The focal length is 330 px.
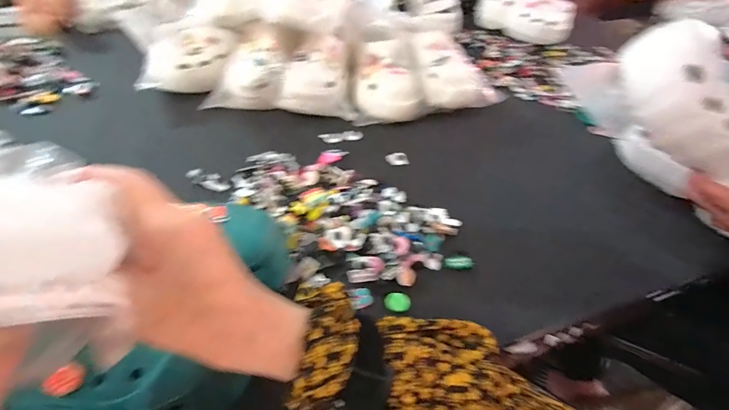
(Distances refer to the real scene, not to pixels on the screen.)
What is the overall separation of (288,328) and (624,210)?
2.362ft

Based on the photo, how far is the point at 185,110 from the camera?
0.638 meters

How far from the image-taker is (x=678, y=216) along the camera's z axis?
56.7cm

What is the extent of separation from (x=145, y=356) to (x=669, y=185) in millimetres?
790

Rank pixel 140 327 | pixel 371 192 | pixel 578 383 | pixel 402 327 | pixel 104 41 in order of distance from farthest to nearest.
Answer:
pixel 578 383 → pixel 104 41 → pixel 371 192 → pixel 402 327 → pixel 140 327

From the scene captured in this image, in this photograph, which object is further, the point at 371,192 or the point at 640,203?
the point at 640,203

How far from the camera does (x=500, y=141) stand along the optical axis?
640mm

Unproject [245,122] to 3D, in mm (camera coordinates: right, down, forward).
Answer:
(-236, -163, 649)

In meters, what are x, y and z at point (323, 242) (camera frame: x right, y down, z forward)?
(-0.054, 0.050, 0.431)

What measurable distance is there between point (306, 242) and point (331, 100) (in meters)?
0.312

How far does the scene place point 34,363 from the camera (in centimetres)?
14.6

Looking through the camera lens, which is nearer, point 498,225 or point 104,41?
point 498,225

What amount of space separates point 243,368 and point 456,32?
98.6 centimetres

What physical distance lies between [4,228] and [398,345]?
0.192m

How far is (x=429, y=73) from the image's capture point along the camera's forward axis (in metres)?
0.647

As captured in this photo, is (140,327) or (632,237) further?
(632,237)

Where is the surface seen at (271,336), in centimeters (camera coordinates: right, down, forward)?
(-5.2, 7.4, 18.3)

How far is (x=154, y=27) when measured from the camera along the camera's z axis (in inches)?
28.42

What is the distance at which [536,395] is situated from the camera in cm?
23.5

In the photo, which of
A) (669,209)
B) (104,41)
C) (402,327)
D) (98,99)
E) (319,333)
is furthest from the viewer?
(104,41)

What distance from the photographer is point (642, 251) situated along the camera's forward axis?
615 mm

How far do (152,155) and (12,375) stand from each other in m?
0.508

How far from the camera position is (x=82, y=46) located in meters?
0.793
